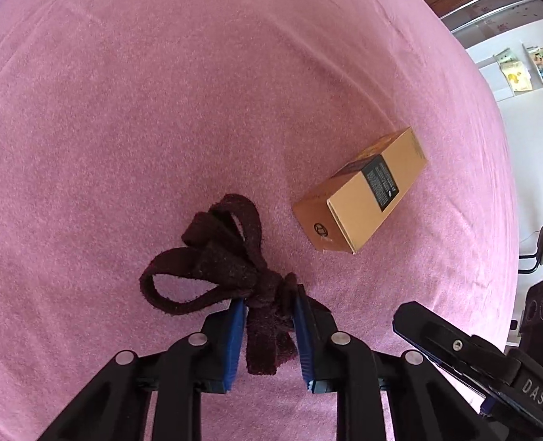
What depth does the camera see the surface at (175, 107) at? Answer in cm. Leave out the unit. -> 14.1
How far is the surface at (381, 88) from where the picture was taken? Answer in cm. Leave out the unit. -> 22.7
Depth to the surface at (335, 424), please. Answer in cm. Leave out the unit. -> 15.8
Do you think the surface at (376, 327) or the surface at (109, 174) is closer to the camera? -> surface at (109, 174)
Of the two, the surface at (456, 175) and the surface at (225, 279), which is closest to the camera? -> surface at (225, 279)
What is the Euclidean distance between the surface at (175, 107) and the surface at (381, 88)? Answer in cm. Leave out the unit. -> 21.9
